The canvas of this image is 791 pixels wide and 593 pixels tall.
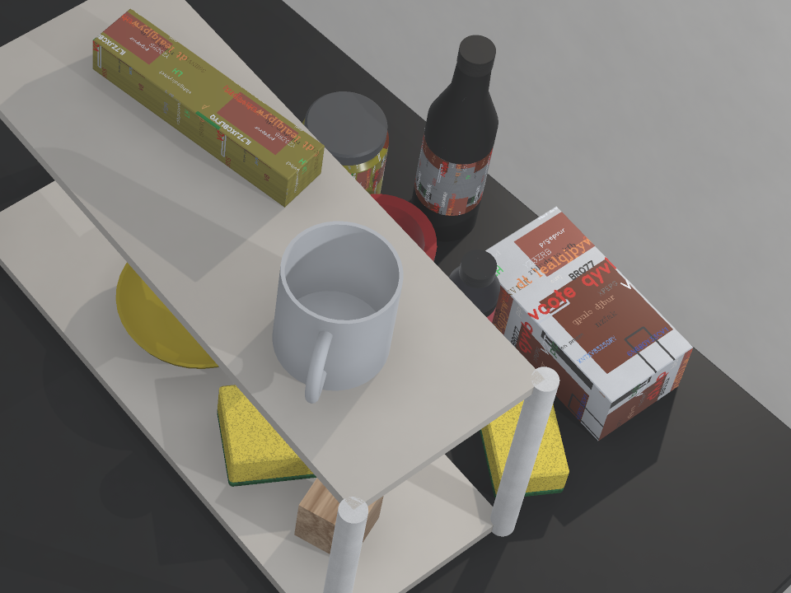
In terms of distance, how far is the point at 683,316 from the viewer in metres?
2.56

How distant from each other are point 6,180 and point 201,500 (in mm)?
357

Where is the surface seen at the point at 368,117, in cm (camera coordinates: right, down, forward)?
(-2.3, -15.3, 209.1)

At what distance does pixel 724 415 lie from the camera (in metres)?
2.08

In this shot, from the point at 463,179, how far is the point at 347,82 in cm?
21.5

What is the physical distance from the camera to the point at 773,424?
2.08 metres

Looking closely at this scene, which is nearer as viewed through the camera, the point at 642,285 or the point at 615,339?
the point at 615,339

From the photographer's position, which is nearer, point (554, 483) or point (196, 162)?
point (196, 162)

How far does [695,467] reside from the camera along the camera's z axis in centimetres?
204.7

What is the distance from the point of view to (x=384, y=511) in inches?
77.97

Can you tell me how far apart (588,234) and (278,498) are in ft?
2.40

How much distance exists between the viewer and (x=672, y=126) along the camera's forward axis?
238.1 centimetres

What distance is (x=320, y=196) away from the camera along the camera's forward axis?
6.154 feet

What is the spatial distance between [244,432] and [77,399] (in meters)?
0.15

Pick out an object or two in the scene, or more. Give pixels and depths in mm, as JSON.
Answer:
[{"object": "bottle", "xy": [458, 144], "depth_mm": 2029}, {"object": "mug", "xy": [339, 290], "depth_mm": 1823}]

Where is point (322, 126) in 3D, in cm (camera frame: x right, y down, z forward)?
(-6.2, -14.5, 208.0)

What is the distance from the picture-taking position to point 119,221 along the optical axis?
1.84 meters
